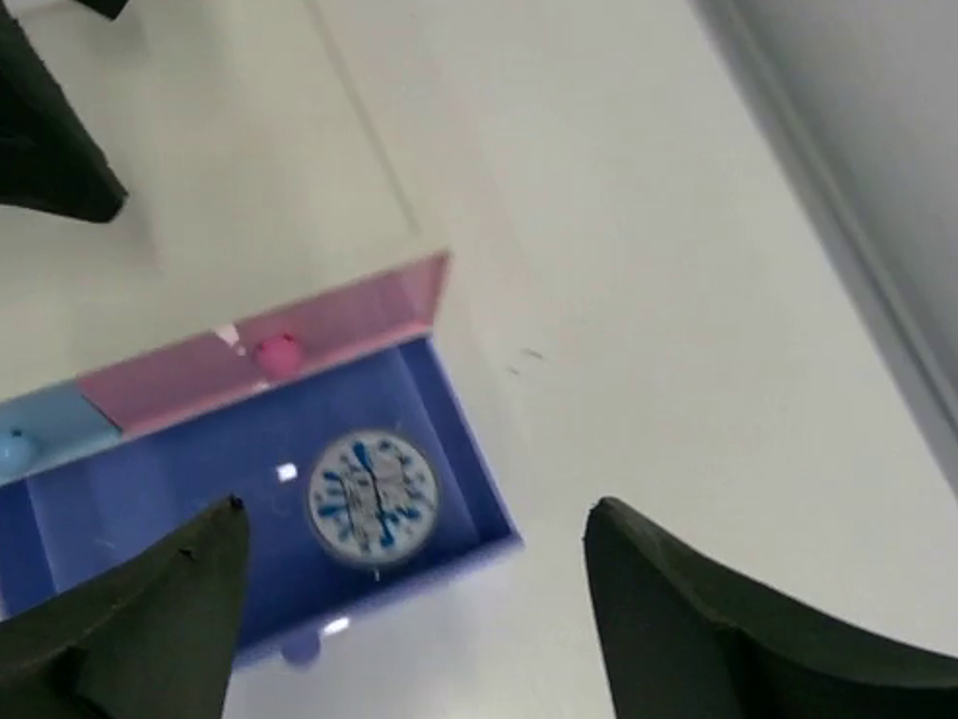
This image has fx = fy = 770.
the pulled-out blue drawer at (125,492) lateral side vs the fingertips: left
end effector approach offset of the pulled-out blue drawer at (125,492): 15 cm
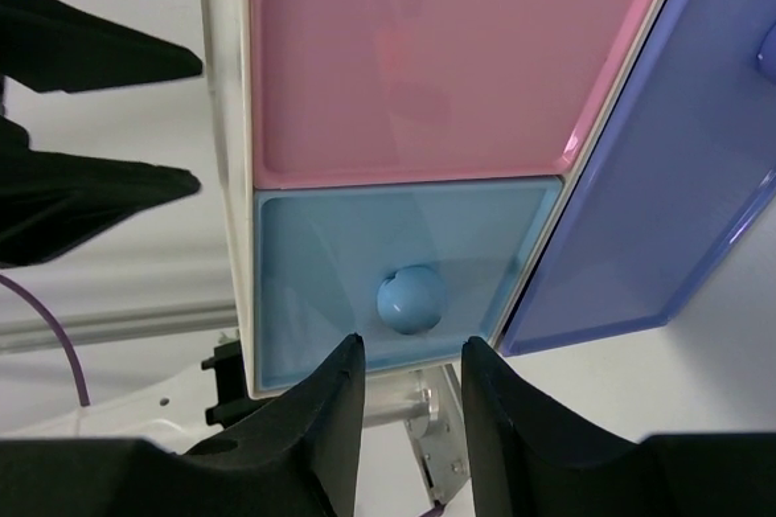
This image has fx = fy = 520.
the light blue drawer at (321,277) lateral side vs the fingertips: left
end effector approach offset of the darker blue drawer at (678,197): 3 cm
